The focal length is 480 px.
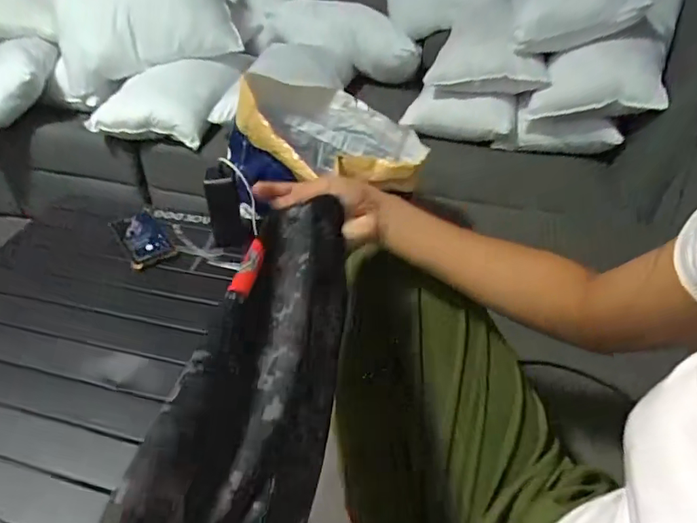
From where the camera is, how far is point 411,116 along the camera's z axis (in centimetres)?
120.5

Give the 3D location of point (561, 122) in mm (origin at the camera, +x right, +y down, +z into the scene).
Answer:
(455, -301, 1096)

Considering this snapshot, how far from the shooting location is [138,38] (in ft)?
4.061

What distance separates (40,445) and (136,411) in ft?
0.366

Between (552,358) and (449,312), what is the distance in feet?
0.863

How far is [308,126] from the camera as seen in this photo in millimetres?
913

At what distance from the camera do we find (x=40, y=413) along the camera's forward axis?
57.1cm

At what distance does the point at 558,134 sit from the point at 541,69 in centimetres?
14.5

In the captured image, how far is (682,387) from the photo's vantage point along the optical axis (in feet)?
0.924

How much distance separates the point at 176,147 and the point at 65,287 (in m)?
0.572

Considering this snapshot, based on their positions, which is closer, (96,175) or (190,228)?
(190,228)

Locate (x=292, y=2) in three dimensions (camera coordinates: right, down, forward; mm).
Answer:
(-158, -722, 1342)

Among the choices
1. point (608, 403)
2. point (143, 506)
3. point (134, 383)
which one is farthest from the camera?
point (608, 403)

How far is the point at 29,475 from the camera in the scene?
1.673ft

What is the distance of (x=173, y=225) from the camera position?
2.854ft

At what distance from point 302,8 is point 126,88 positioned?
525 millimetres

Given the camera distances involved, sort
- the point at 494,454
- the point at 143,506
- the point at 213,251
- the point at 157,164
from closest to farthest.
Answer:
the point at 143,506 < the point at 494,454 < the point at 213,251 < the point at 157,164

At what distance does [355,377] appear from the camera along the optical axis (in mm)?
525

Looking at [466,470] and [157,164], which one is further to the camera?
[157,164]

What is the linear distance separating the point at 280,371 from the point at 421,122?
1.020 m

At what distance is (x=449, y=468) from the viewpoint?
20.52 inches

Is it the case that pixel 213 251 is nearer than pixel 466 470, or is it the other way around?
pixel 466 470

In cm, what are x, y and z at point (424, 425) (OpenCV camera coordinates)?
(7.9, 17.5, 52.8)
